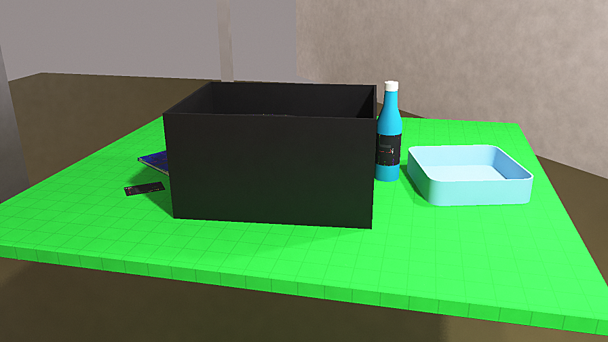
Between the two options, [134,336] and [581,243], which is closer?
[581,243]

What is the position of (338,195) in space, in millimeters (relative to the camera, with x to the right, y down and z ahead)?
(67, 47, 993)

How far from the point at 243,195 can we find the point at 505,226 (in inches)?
20.27

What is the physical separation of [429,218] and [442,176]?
231 mm

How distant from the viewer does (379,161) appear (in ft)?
4.017

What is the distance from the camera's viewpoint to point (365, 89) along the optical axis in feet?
3.962

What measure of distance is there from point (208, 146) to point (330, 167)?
0.769 ft

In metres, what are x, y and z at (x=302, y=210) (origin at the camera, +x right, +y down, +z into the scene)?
(-0.002, 0.077, 1.014)

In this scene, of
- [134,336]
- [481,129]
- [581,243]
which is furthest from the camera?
[134,336]

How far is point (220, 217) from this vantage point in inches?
41.04

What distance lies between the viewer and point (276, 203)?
1.016 meters

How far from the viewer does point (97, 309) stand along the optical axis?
6.485 feet

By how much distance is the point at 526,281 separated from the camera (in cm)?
83.8

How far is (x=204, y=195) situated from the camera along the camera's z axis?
1.029 m

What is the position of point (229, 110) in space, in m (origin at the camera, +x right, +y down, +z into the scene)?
(-0.181, -0.146, 1.269)

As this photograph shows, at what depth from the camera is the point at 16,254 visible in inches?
37.92

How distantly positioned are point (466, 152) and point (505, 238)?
0.384 metres

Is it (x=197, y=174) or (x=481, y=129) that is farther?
(x=481, y=129)

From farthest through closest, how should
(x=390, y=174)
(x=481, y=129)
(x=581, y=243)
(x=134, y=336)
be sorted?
(x=134, y=336) > (x=481, y=129) > (x=390, y=174) > (x=581, y=243)

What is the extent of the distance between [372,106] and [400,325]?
987mm

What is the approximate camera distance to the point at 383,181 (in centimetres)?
123.5

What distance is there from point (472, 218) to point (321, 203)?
0.310m
